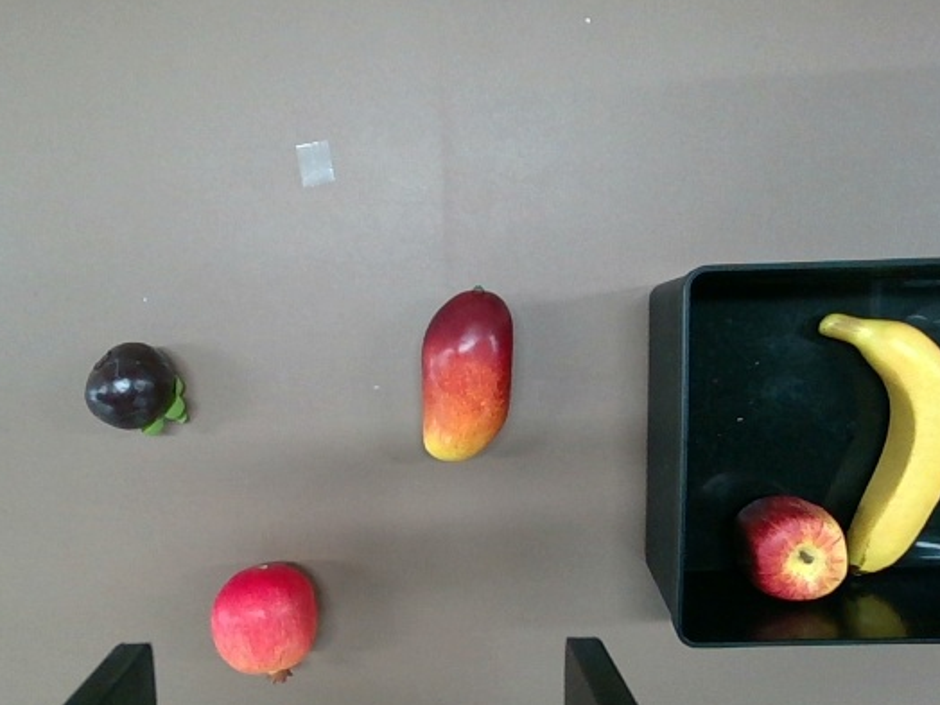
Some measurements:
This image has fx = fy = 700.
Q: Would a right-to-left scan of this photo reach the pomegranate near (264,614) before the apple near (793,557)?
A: no
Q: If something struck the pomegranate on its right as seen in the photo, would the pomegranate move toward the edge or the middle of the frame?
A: the edge
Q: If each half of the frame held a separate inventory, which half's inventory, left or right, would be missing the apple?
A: left
